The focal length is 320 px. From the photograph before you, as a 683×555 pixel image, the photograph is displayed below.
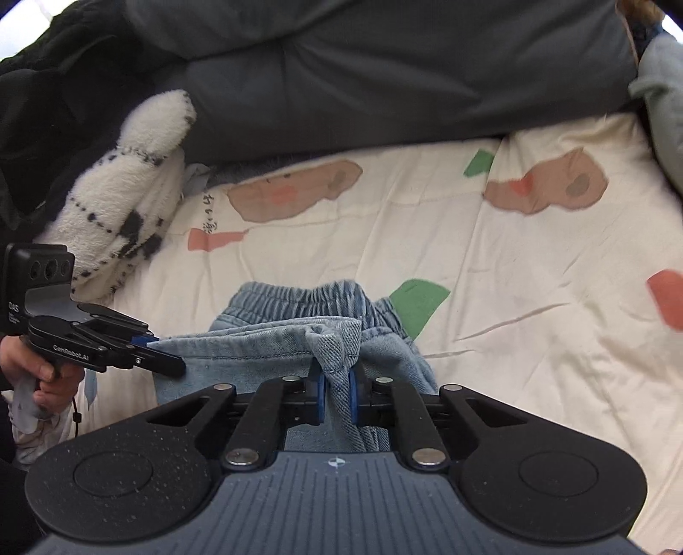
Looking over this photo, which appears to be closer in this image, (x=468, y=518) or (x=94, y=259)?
(x=468, y=518)

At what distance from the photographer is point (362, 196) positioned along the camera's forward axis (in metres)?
0.381

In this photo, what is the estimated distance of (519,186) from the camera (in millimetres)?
306

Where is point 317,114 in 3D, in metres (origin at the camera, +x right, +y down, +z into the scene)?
(-0.033, -0.244, 0.390)

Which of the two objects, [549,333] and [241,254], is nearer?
[549,333]

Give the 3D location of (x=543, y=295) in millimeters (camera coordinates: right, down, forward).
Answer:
(185, 5, 246)

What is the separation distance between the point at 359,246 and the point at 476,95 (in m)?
0.241

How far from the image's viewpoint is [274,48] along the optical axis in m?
0.338

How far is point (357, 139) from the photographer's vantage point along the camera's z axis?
0.415 meters

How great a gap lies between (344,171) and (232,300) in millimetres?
241

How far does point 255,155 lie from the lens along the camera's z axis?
0.480 metres

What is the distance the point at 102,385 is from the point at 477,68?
64.0cm

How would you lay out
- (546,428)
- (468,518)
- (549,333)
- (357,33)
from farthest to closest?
(357,33)
(549,333)
(546,428)
(468,518)

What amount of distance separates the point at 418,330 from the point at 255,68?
1.336 ft

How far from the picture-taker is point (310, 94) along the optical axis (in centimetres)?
36.9

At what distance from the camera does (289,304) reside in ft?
0.854

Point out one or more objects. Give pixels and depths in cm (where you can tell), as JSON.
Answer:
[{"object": "white fluffy plush", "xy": [128, 179], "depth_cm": 35.2}, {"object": "jeans", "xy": [256, 346]}]

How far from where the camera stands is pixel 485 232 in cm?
29.6
